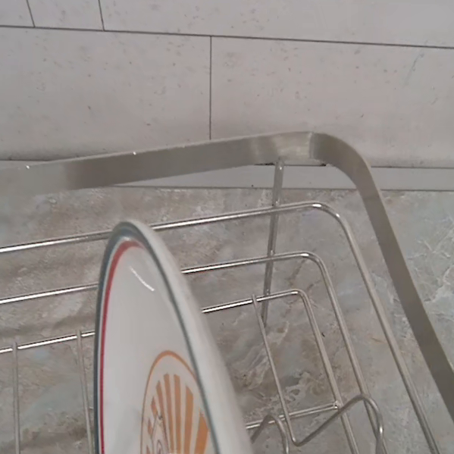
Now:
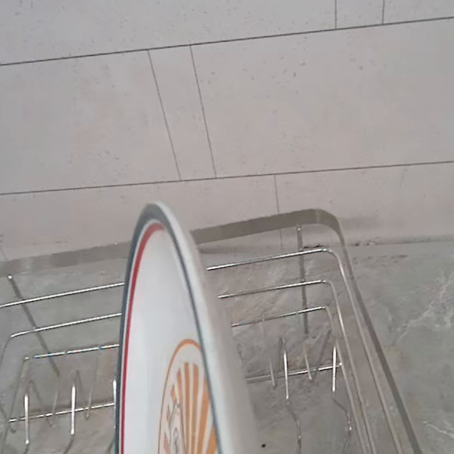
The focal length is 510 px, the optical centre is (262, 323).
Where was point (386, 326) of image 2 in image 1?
[387, 312]
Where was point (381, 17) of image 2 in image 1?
out of view
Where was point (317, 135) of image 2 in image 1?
out of view
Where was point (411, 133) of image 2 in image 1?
out of view
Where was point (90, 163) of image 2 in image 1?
out of view
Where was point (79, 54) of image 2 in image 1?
out of view
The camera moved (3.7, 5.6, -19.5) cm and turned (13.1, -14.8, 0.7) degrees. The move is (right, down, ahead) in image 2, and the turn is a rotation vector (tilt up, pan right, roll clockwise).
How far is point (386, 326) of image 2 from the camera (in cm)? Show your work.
In image 1: (387, 312)
Lens distortion: small
Without the rotation = (387, 312) rotated by (-13.1, 14.8, -0.7) degrees = (546, 433)
Shift in x = 546 - 386 = 160 px
Pixels from centre = 546 - 262 = 284 px
Depth = (focal length · move right - pixels from centre · move ahead) / shift = (510 · 3.7 - 284 · (-19.5)) / 160 = (1887 - (-5538)) / 160 = 7425 / 160 = 46.4 cm
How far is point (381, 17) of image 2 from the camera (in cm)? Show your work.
In image 1: out of view, so can't triangulate
Estimated depth ≈ 40.7 cm
